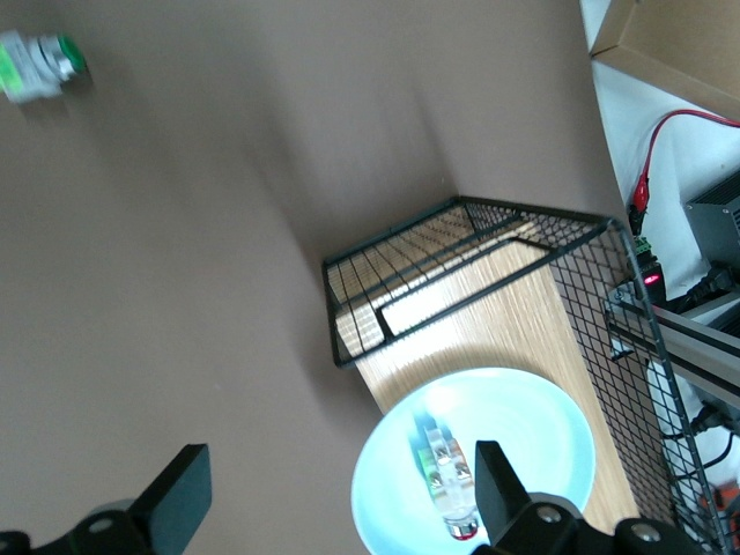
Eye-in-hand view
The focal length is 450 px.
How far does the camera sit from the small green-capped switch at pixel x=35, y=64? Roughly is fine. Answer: The depth is 36 centimeters.
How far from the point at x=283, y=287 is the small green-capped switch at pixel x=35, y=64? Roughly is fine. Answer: It comes to 27 centimeters.
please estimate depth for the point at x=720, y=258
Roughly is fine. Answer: I'd say 50 centimeters.
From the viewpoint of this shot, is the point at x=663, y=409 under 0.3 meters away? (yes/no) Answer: No.
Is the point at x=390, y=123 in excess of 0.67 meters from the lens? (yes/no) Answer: No.
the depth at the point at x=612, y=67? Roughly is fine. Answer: Depth: 46 centimeters.
